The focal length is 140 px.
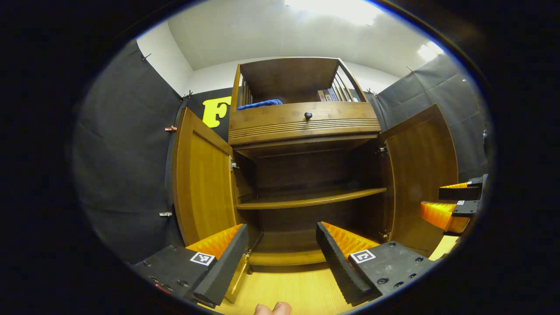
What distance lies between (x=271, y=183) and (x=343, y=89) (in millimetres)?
749

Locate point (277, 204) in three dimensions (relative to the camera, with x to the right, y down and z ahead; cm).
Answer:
(-0.7, 16.0, 40.5)

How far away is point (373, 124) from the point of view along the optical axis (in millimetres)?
417

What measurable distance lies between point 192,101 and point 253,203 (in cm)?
117.6

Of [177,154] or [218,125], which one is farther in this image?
[218,125]

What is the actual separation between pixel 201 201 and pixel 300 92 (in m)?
0.961

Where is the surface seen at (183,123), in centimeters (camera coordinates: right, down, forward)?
(-15.4, -6.5, 18.0)

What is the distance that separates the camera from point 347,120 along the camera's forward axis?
1.425 feet

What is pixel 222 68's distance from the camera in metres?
1.571

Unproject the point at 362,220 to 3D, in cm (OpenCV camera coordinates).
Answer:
(44.0, 37.3, 57.9)

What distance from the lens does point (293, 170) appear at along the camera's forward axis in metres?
0.788

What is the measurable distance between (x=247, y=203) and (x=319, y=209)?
47.6 cm

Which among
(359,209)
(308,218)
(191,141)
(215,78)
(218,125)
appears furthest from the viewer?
(215,78)

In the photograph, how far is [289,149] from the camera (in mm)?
585

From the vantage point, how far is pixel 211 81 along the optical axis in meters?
1.507

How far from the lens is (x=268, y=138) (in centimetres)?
44.5

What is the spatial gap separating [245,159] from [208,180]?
1.198 ft

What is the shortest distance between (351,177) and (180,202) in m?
0.812

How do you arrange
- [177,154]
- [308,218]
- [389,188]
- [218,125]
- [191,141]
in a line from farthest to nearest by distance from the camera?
1. [218,125]
2. [308,218]
3. [389,188]
4. [191,141]
5. [177,154]

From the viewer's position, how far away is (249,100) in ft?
2.621

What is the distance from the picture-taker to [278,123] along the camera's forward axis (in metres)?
0.458

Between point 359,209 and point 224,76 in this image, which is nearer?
point 359,209
